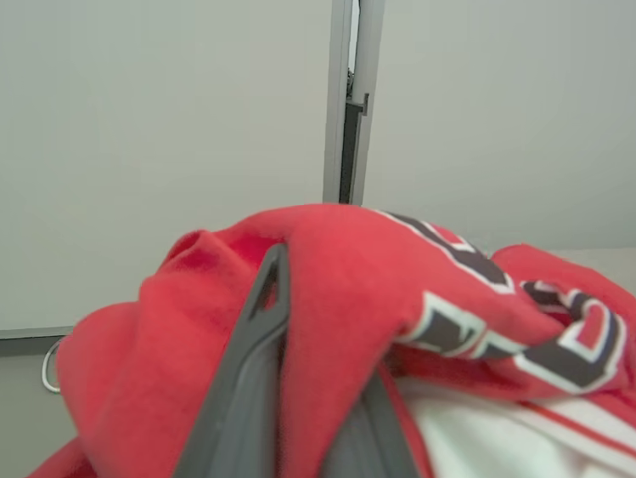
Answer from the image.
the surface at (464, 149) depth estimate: 0.74 m
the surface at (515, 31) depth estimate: 0.66 m
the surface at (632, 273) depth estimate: 0.46 m
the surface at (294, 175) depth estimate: 0.71 m
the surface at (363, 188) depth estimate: 0.75 m
